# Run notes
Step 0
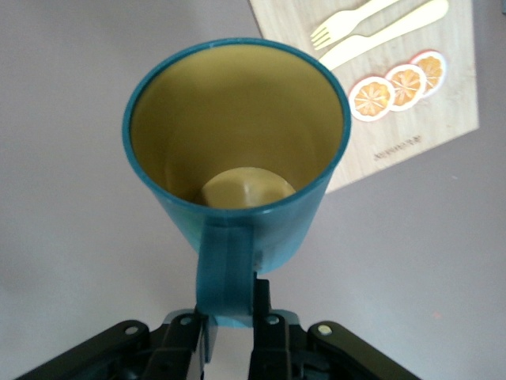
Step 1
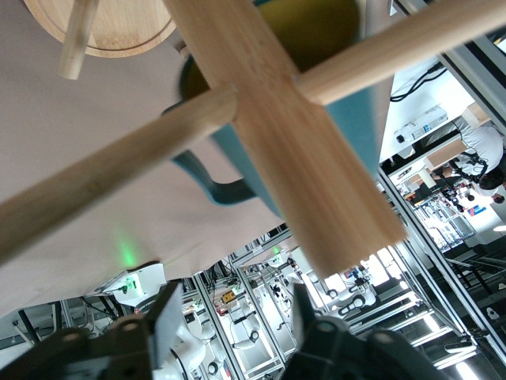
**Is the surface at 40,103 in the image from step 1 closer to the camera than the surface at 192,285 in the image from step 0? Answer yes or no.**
yes

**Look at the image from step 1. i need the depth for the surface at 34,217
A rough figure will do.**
around 7 cm

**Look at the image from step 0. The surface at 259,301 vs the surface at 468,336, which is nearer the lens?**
the surface at 259,301

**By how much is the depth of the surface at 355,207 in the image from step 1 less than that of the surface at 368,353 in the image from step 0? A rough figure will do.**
3 cm

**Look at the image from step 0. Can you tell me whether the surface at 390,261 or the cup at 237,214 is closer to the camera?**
the cup at 237,214

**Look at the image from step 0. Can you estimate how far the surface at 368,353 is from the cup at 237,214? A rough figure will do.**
around 6 cm

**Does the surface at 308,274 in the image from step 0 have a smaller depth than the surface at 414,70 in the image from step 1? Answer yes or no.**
yes

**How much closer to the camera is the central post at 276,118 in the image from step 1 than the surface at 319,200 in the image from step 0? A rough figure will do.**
4 cm

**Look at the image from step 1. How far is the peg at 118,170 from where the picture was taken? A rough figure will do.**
around 7 cm

